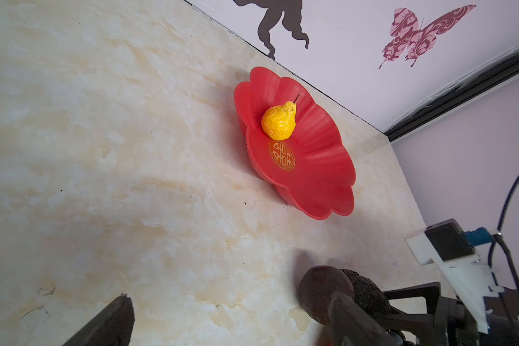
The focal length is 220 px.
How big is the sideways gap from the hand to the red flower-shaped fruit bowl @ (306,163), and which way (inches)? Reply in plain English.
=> Roughly 5.7 inches to the right for the red flower-shaped fruit bowl.
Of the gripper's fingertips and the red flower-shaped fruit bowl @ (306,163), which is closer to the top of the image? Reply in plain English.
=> The red flower-shaped fruit bowl @ (306,163) is closer to the top edge than the gripper's fingertips.
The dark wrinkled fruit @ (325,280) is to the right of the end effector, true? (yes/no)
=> Yes.
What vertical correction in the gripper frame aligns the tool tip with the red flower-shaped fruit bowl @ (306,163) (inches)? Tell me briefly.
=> You'd move 2.3 inches down.
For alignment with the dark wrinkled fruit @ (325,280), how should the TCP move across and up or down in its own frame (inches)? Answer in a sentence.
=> Move the gripper 4.4 inches to the right and 4.5 inches down.
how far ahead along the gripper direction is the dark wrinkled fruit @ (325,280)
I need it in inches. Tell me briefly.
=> 4.5 inches forward.
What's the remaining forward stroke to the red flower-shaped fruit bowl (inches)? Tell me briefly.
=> Around 12.3 inches to go.
